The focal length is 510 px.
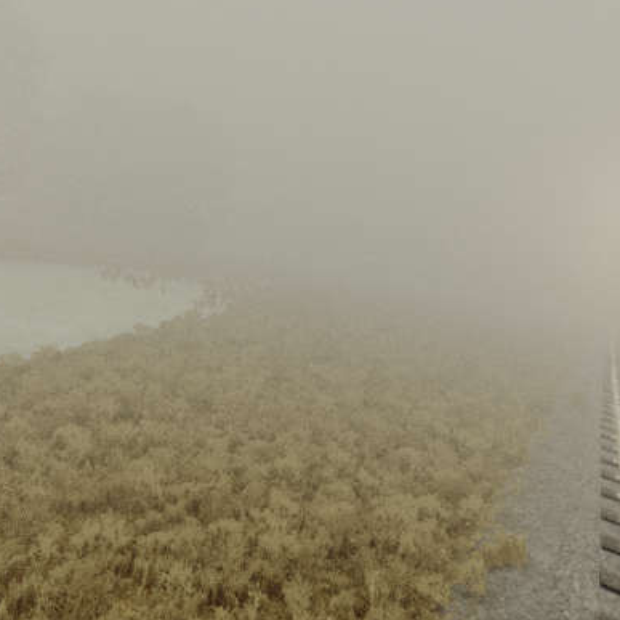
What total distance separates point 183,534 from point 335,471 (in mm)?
3614

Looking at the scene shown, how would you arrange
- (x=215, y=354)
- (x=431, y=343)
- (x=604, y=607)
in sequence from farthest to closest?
1. (x=431, y=343)
2. (x=215, y=354)
3. (x=604, y=607)

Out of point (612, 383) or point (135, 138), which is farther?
point (135, 138)

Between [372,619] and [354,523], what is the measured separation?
6.86 ft

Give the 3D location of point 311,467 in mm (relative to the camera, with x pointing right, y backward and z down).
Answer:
(71, -10748, 3184)

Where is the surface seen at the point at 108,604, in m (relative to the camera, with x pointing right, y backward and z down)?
(-2.29, -6.28, 3.37)

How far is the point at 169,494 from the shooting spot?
28.0 ft

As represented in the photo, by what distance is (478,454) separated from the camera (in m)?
12.0

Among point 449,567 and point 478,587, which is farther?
point 449,567

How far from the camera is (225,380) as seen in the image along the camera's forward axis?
13.8 m

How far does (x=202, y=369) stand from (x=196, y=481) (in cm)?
652

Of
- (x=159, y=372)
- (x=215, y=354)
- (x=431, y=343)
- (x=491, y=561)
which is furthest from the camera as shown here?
(x=431, y=343)

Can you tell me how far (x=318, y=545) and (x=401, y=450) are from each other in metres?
4.63

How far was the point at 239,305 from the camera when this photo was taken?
2856cm

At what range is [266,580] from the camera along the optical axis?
6.82 meters

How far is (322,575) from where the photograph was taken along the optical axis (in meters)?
6.98

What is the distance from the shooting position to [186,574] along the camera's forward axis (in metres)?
6.57

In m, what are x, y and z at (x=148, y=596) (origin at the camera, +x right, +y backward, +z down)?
(-1.94, -6.61, 3.47)

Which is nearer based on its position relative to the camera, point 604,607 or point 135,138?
point 604,607
